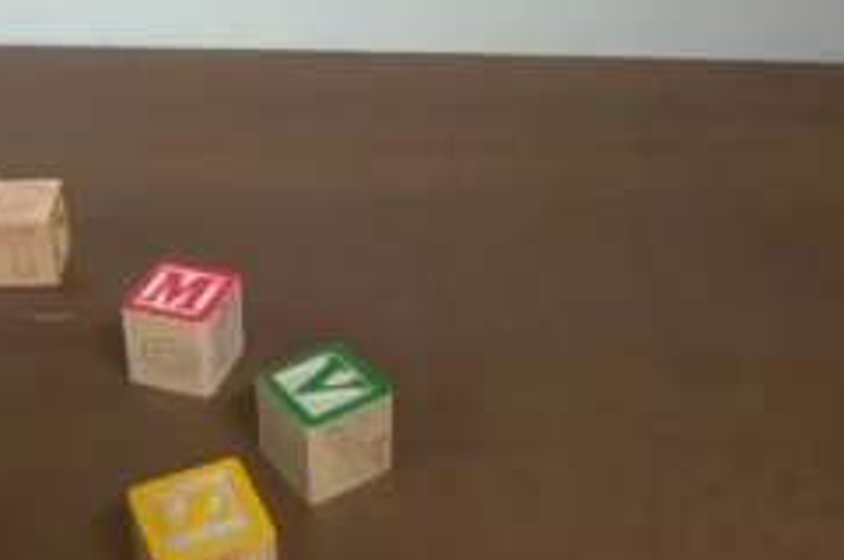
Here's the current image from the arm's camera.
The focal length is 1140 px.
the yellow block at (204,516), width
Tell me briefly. The yellow block at (204,516) has a width of 30 mm.
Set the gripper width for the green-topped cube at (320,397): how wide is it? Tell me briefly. The green-topped cube at (320,397) is approximately 43 mm in width.
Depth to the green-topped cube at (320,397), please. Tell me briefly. From the viewpoint of this photo, the green-topped cube at (320,397) is 329 mm away.
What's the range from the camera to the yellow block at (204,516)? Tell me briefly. The z-distance from the camera to the yellow block at (204,516) is 288 mm.
